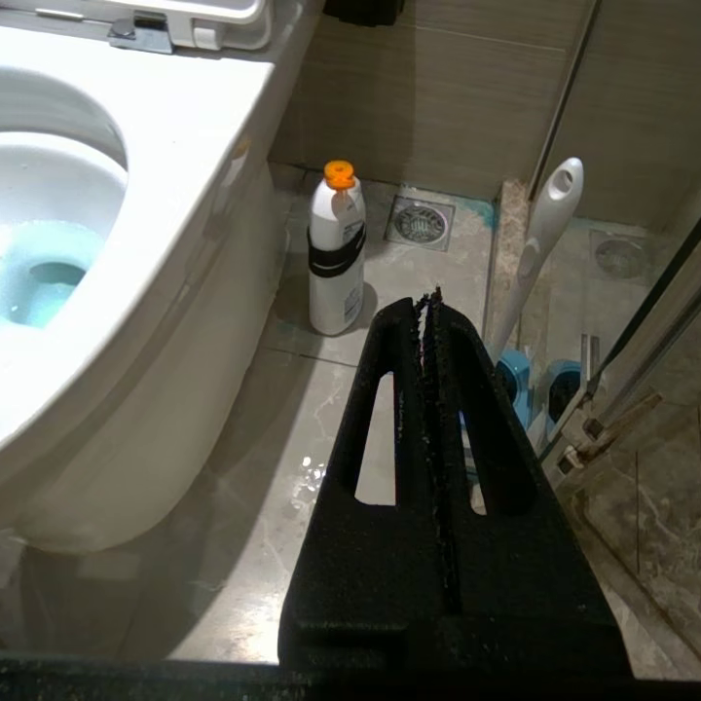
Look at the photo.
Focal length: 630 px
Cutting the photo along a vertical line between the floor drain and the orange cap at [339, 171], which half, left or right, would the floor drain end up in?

Right.

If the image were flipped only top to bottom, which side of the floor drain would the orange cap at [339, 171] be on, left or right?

Left.

